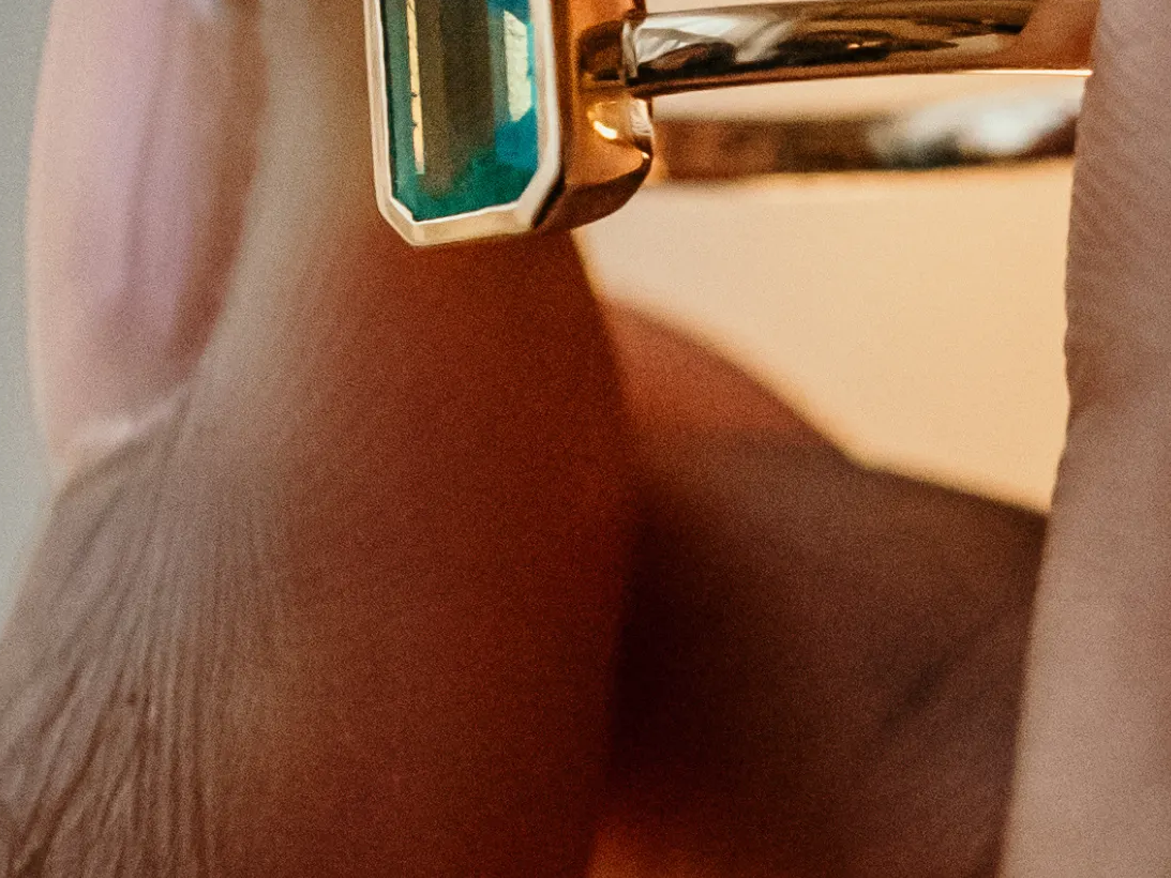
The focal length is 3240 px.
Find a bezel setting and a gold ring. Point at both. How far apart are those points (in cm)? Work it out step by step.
Bezel setting: at (563, 67), depth ≈ 9.0 cm
Gold ring: at (588, 74), depth ≈ 9.1 cm
Gap across the image ≈ 0.1 cm
Depth gap = 9.1 - 9.0 = 0.1 cm
Total distance = √(gap across the image² + depth gap²) = √(0.1² + 0.1²) = 0.1 cm
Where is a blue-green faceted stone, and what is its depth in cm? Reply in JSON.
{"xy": [459, 65], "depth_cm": 9.2}
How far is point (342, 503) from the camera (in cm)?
10.4
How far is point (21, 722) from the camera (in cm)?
10.3
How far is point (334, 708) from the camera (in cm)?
10.1
